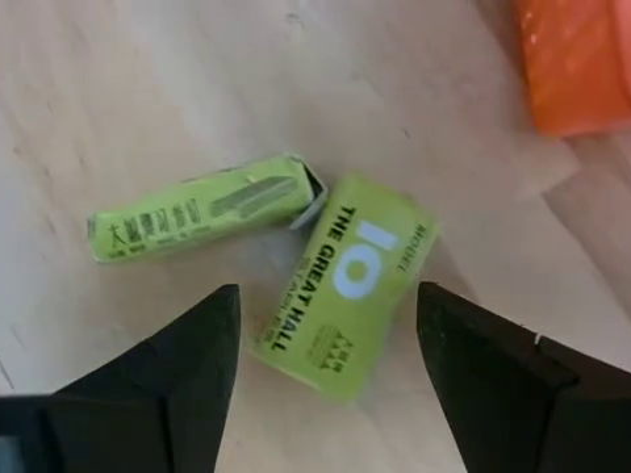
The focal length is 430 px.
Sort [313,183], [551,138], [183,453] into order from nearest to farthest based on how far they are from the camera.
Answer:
[183,453] < [313,183] < [551,138]

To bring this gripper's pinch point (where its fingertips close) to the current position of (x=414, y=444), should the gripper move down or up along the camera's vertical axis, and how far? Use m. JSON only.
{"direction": "down", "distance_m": 0.042}

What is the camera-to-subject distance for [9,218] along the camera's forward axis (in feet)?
0.413

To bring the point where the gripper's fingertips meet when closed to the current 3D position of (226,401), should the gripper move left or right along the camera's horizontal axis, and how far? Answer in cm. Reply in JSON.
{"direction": "left", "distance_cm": 2.6}

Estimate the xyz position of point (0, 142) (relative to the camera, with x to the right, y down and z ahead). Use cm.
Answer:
(-9.7, -2.9, 12.7)

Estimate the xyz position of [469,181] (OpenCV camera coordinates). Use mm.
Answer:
(44, -16, 124)

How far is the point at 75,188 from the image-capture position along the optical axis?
12.6 cm

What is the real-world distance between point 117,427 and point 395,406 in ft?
0.312

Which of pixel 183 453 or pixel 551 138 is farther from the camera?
pixel 551 138

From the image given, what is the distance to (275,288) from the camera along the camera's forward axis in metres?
0.124

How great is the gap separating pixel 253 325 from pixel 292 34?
0.086 meters

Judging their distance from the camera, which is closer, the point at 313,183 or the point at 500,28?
the point at 313,183

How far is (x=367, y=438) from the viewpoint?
124mm

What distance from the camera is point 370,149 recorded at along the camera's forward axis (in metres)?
0.124

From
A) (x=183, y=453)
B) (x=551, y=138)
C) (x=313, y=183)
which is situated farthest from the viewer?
(x=551, y=138)

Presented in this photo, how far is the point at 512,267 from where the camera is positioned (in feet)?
0.403

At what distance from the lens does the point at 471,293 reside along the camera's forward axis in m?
0.123

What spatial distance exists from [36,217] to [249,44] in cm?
8.3

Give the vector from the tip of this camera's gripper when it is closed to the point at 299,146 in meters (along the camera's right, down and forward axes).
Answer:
(-0.011, -0.045, 0.015)

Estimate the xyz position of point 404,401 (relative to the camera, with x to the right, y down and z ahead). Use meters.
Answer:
(0.025, 0.047, 0.123)

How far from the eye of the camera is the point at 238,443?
12.3cm

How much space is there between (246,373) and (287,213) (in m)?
0.053

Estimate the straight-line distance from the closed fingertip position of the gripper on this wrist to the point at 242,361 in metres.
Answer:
0.035

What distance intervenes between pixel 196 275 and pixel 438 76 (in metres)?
0.091

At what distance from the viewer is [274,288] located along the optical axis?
12.4cm

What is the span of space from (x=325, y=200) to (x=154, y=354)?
0.197ft

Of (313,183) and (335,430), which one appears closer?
(313,183)
